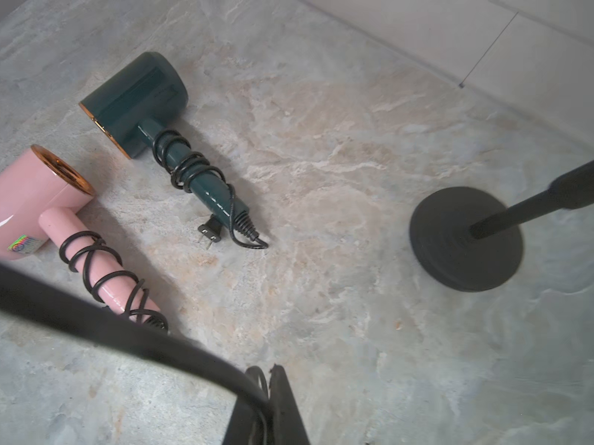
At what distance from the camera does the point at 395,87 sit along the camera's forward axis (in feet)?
1.28

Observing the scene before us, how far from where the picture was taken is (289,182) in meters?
0.33

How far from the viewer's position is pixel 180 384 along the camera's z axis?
0.25 meters

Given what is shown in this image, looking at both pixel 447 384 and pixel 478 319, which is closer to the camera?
pixel 447 384

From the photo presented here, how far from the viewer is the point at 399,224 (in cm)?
32.5

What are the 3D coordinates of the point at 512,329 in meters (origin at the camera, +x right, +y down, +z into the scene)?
(0.227, 0.108, 0.296)

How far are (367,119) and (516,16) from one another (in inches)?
7.08

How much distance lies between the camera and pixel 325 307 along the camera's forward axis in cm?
28.5

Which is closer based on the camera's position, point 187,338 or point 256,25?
point 187,338

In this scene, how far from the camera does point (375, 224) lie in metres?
0.32

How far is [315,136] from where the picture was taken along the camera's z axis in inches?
14.03

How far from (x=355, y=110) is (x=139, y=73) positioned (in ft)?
0.94

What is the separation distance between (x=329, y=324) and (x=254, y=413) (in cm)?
22.6

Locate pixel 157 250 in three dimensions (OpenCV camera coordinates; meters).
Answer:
(-0.175, 0.033, 0.290)

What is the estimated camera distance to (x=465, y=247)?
1.001ft

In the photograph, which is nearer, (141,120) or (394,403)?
(394,403)

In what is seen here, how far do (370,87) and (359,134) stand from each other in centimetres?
7.7
